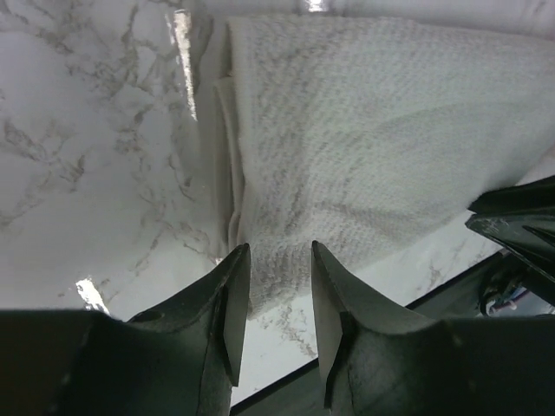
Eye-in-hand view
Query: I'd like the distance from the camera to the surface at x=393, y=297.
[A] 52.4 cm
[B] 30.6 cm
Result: B
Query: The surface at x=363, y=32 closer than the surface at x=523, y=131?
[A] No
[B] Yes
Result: B
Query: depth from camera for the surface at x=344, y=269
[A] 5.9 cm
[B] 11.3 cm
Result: B
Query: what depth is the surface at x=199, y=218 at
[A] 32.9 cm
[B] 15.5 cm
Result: B
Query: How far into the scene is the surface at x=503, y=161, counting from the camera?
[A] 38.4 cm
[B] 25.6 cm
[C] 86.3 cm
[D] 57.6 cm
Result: B
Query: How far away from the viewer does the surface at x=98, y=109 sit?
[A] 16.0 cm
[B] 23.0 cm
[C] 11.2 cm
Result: C
